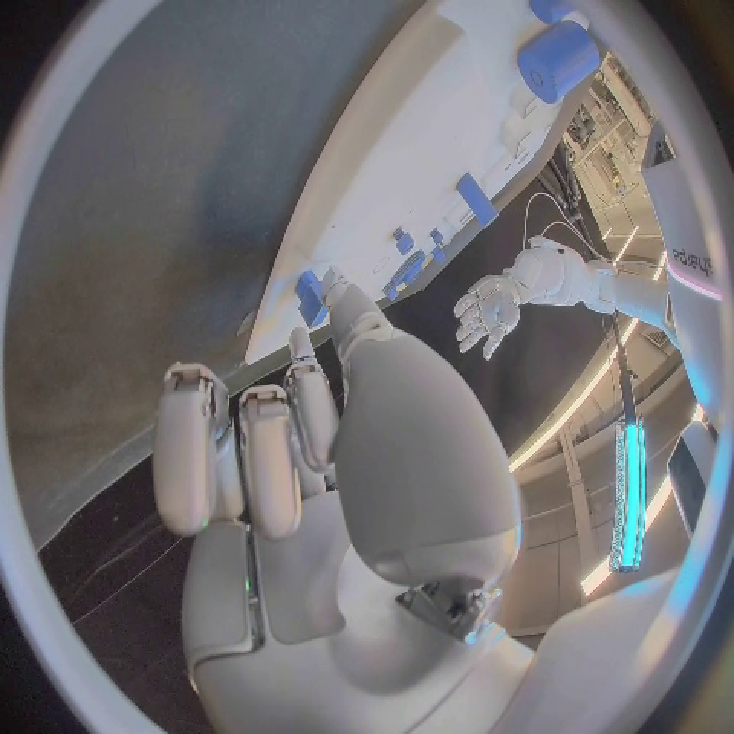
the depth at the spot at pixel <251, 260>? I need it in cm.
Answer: 9.1 centimetres.
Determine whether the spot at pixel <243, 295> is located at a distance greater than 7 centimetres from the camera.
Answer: Yes.
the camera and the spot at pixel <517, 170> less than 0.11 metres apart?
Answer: No.
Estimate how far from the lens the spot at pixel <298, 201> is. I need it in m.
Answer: 0.082 metres.
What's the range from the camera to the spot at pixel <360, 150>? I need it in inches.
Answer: 2.5 inches.
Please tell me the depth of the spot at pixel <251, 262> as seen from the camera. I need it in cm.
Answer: 9.2 centimetres.
